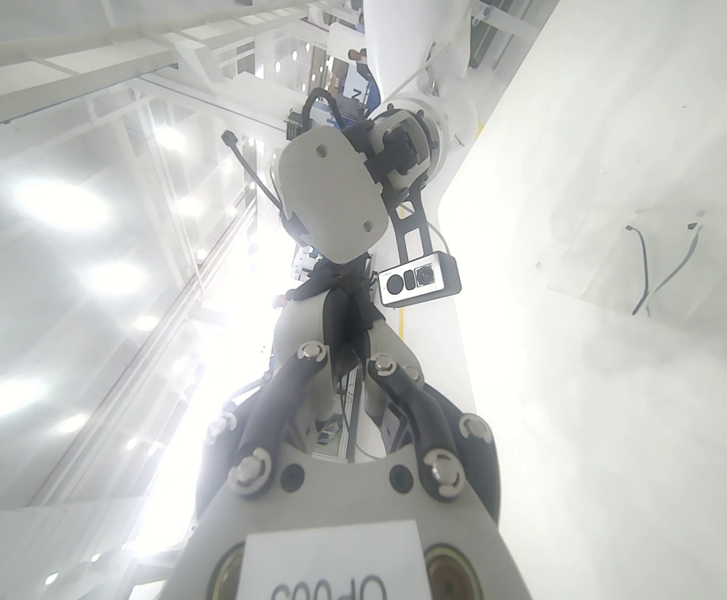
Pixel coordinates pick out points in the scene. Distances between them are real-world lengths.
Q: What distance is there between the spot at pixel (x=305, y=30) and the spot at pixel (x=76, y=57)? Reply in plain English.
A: The 3D distance between the spot at pixel (x=305, y=30) and the spot at pixel (x=76, y=57) comes to 490 cm.
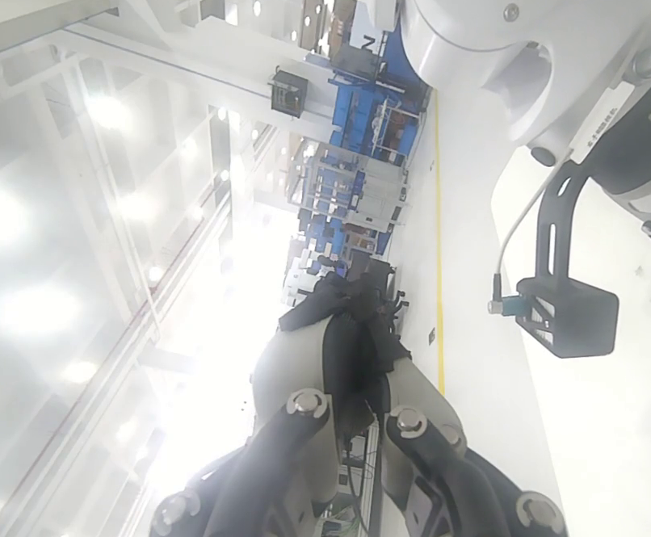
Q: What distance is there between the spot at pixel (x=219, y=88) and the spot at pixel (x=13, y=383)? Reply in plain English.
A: The 3D distance between the spot at pixel (x=219, y=88) and the spot at pixel (x=13, y=383) comes to 442 cm.
